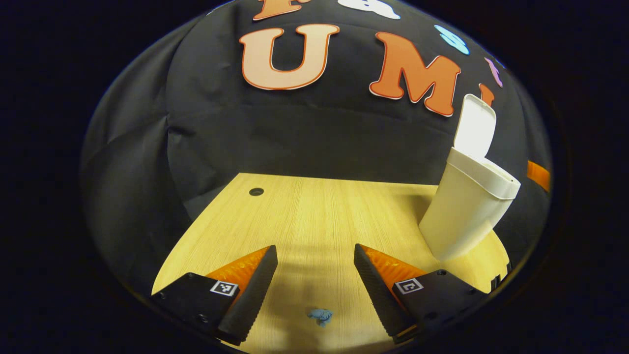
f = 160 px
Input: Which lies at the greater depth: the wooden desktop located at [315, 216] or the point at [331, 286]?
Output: the wooden desktop located at [315, 216]
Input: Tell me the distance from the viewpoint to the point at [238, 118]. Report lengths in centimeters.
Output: 46.1 centimeters
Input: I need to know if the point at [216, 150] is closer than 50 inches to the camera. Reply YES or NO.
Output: YES
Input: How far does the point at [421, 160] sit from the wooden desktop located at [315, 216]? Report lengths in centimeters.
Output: 49.4 centimeters
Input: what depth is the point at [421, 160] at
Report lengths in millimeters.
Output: 534 millimeters
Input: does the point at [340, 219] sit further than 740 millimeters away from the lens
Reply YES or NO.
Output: NO
